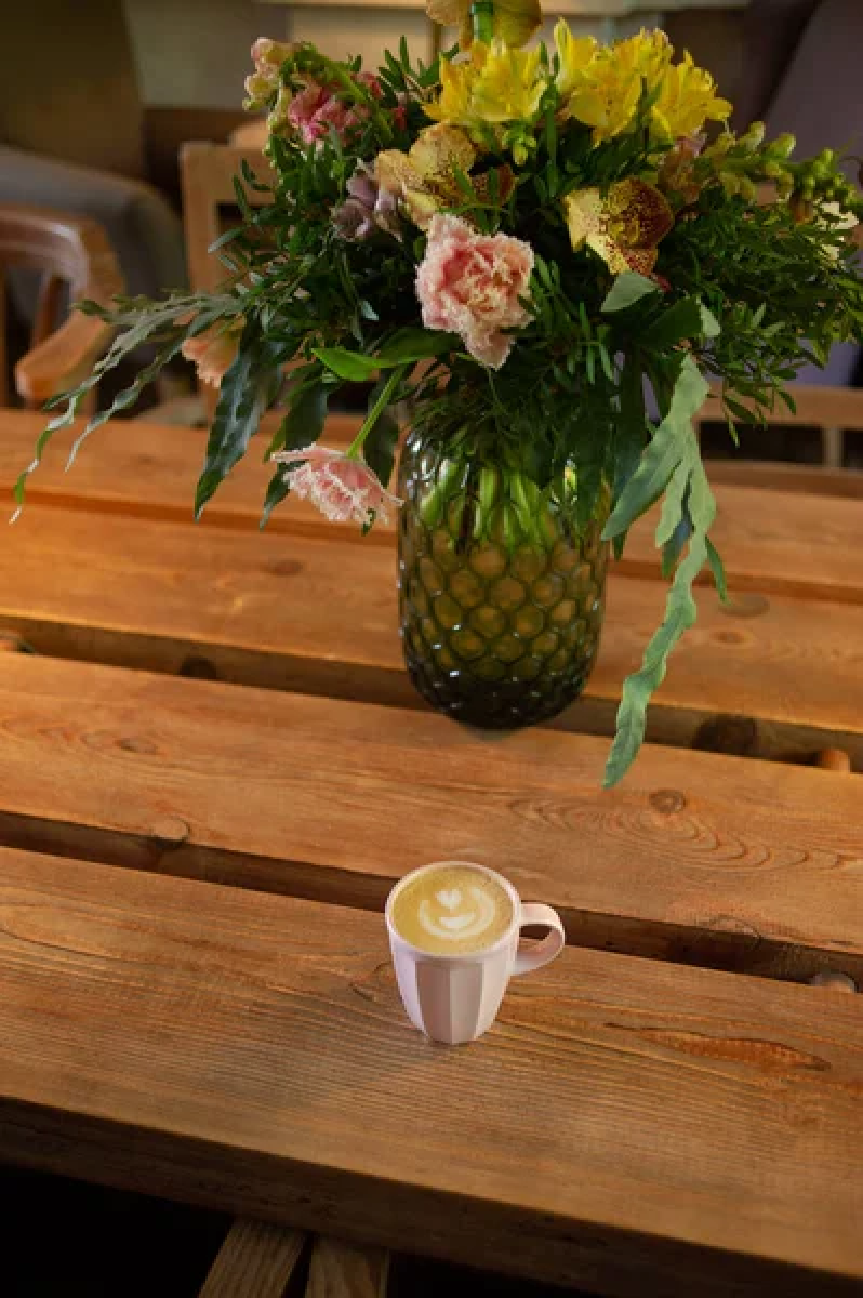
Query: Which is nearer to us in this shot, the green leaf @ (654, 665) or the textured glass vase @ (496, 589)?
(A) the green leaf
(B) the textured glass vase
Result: A
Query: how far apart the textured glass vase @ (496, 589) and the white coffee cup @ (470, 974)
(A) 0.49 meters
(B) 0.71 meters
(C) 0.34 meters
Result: C
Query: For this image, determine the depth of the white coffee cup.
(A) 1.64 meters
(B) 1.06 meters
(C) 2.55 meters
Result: B
